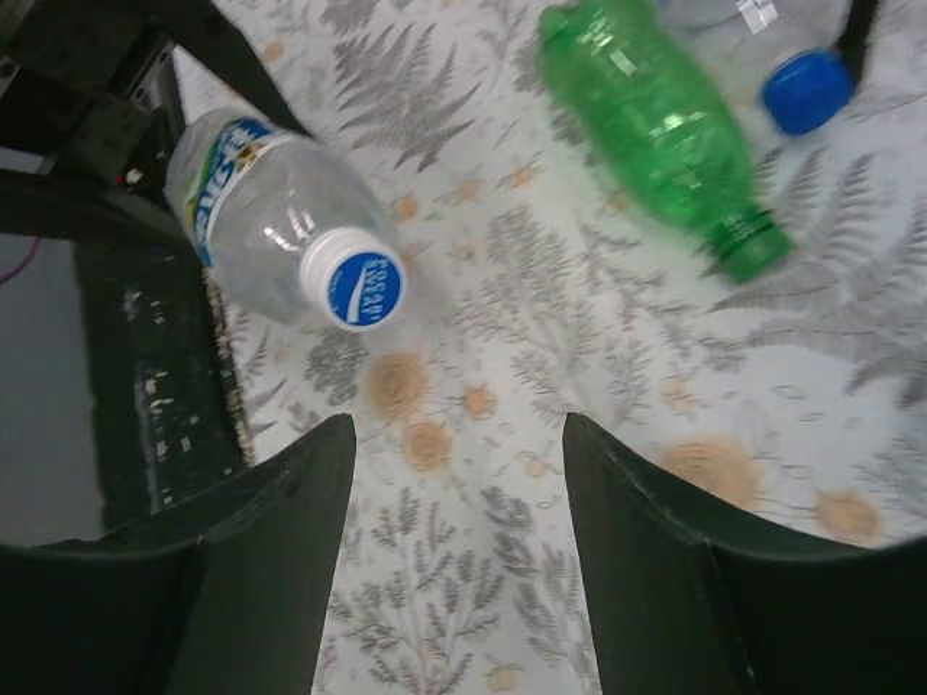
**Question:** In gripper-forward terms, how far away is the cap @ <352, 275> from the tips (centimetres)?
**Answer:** 4.9

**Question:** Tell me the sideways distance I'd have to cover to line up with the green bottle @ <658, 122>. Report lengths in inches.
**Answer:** 3.4 right

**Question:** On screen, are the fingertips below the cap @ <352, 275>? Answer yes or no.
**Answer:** yes

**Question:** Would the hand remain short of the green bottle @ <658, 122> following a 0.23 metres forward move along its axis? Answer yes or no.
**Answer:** no

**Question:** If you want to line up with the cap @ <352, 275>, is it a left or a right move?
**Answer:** left

